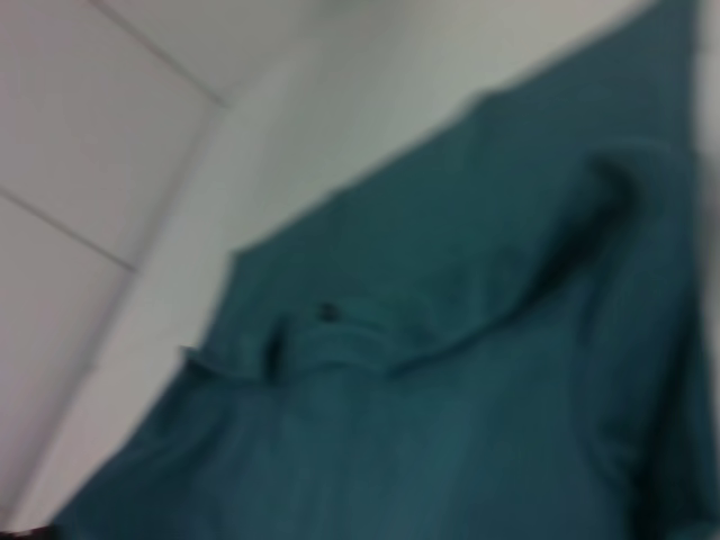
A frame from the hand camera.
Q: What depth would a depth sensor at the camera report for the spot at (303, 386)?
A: 54cm
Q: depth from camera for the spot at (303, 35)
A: 119cm
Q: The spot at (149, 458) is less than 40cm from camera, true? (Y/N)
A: N
